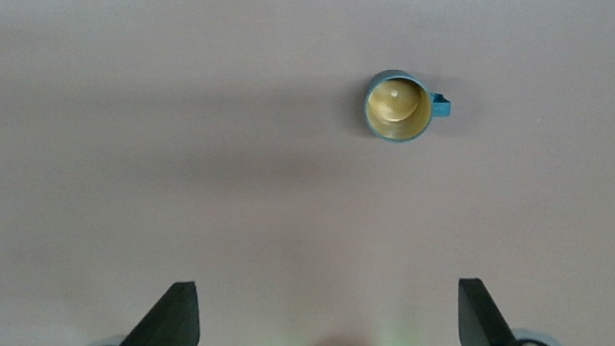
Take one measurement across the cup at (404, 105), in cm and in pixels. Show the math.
Physical size ≈ 9.2 cm
Opposite edges: (383, 138), (420, 81)
Apparent size = √((420 − 383)² + (138 − 81)²) = 68 px
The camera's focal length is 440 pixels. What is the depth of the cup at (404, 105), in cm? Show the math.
Depth = focal length × physical size ÷ apparent size = 440 × 9.2 ÷ 68 = 59.5 cm
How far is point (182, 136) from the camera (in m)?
0.646
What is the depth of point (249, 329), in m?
0.717
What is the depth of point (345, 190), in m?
0.657
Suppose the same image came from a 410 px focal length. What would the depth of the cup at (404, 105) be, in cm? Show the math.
Depth = focal length × physical size ÷ apparent size = 410 × 9.2 ÷ 68 = 55.5 cm
